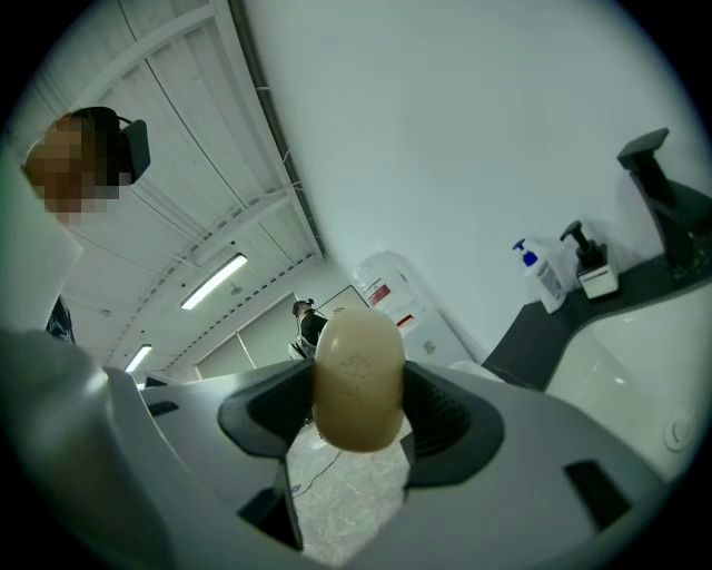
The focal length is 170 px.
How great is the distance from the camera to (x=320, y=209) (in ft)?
5.65

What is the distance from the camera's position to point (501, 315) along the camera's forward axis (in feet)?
1.46

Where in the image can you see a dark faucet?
(668,213)

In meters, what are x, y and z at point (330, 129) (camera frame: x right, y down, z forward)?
(-0.111, -0.683, 0.604)

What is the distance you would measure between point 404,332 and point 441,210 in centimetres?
61.7

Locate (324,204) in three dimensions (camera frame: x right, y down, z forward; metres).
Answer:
(-0.292, -0.710, 1.480)

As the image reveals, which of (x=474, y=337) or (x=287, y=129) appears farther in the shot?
(x=287, y=129)

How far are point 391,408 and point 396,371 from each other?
0.085ft

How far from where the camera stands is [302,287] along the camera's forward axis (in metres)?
3.45

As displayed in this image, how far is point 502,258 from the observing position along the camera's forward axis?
13.64 inches

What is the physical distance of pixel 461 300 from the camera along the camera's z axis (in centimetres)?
61.2

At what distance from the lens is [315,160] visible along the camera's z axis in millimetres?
1010

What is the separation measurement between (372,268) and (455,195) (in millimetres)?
611

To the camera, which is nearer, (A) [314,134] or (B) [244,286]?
(A) [314,134]

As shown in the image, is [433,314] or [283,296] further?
[283,296]

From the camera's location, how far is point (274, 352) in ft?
10.32

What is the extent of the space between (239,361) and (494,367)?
431.8 centimetres

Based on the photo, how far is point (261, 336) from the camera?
324.1cm
